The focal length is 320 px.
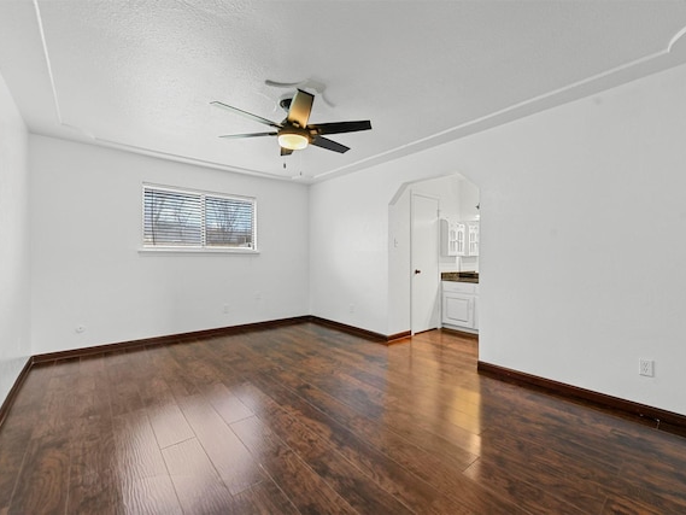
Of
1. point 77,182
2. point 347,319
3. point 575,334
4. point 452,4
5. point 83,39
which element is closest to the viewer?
point 452,4

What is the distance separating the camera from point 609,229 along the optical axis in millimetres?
2475

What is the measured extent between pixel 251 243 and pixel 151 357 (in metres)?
2.23

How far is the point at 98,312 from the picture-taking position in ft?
12.8

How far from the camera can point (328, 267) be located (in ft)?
17.9

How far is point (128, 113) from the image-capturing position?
303cm

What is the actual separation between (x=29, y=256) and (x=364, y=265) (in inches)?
154

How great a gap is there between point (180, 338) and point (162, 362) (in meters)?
0.92

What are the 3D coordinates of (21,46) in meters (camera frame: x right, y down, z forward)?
(-2.06, -1.35, 2.09)

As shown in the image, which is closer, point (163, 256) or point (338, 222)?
point (163, 256)

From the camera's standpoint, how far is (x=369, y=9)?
1744mm

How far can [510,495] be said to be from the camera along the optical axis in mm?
1554

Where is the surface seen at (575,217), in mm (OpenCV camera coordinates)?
(1975, -338, 2652)

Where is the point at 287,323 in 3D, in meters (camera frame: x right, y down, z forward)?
(-0.94, 1.14, 5.48)

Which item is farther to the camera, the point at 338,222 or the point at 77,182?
the point at 338,222

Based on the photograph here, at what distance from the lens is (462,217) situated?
225 inches

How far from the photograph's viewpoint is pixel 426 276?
4980 millimetres

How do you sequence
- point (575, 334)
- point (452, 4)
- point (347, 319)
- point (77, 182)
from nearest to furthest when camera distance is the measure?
point (452, 4), point (575, 334), point (77, 182), point (347, 319)

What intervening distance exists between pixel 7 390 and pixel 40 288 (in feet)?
4.58

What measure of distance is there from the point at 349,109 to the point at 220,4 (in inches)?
52.6

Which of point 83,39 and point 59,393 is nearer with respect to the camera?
point 83,39

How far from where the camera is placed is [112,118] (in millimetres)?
3142

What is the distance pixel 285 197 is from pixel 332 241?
45.8 inches
